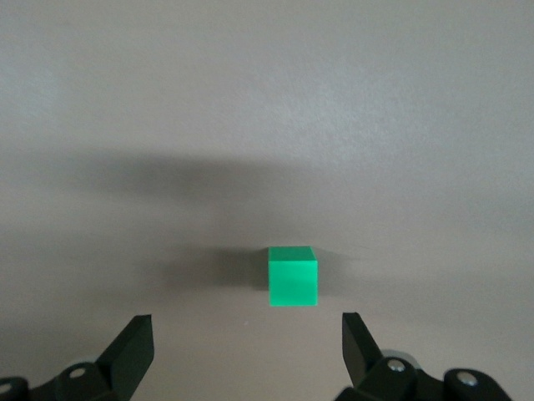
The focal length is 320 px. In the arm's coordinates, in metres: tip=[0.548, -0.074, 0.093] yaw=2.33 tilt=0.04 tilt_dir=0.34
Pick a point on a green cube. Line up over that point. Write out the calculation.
Green cube: pixel (294, 267)
Where the gripper would land: (256, 259)
Offset right in the picture ≈ 0.027 m
Offset up in the picture ≈ 0.006 m (measured parallel to the ground, though from here the point appears below the landing spot)
Picture right, in the arm's axes = (cos(yaw), sin(yaw)) = (cos(2.33), sin(2.33)) = (-0.688, 0.725)
Picture up, in the arm's axes = (-sin(yaw), cos(yaw)) = (-0.725, -0.688)
Move = offset right × picture right + offset up × picture up = 0.027 × (-0.688, 0.725) + 0.006 × (-0.725, -0.688) = (-0.023, 0.015) m
Target = tip + move = (0.548, -0.074) + (-0.023, 0.015) = (0.525, -0.059) m
Length of the move = √((-0.023)² + 0.015²) = 0.027 m
Lined up to begin with (within 0.02 m)? 0.027 ≥ 0.02, so no
